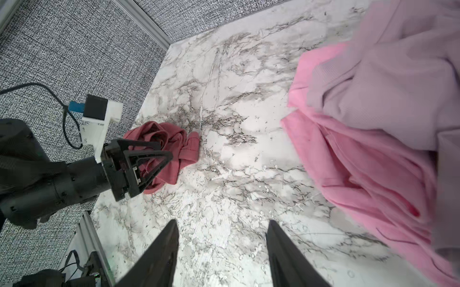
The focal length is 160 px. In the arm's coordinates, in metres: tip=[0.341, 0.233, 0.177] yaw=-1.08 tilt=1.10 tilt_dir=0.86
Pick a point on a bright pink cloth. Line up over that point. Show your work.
Bright pink cloth: at (374, 176)
Where the gripper would land: (293, 232)
Gap right in the picture ≈ 0.093 m
Gap up in the picture ≈ 0.041 m
Picture right, in the arm's axes = (cos(yaw), sin(yaw)) = (cos(-1.08), sin(-1.08)) = (0.471, -0.882)
Picture up, in the arm's axes = (-sin(yaw), cos(yaw)) = (0.882, 0.471)
Move = gap right * picture right + gap up * picture up = 0.093 * (0.471, -0.882) + 0.041 * (0.882, 0.471) = (0.080, -0.063) m
Goal = tip + move = (0.341, 0.233) + (0.080, -0.063) = (0.421, 0.170) m
Length of the move = sqrt(0.080^2 + (-0.063)^2) = 0.102 m
Lined up before moving (within 0.02 m)? 0.102 >= 0.02, so no
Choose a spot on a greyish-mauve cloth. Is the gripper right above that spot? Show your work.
Greyish-mauve cloth: at (387, 86)
Where the gripper would land: (293, 232)
Gap right in the picture ≈ 0.121 m
Gap up in the picture ≈ 0.101 m
Picture right, in the arm's axes = (cos(yaw), sin(yaw)) = (cos(-1.08), sin(-1.08)) = (0.471, -0.882)
Picture up, in the arm's axes = (-sin(yaw), cos(yaw)) = (0.882, 0.471)
Move = gap right * picture right + gap up * picture up = 0.121 * (0.471, -0.882) + 0.101 * (0.882, 0.471) = (0.146, -0.059) m
Goal = tip + move = (0.341, 0.233) + (0.146, -0.059) = (0.487, 0.174) m
Length of the move = sqrt(0.146^2 + (-0.059)^2) = 0.157 m
Lined up (within 0.02 m)? 0.157 >= 0.02, so no
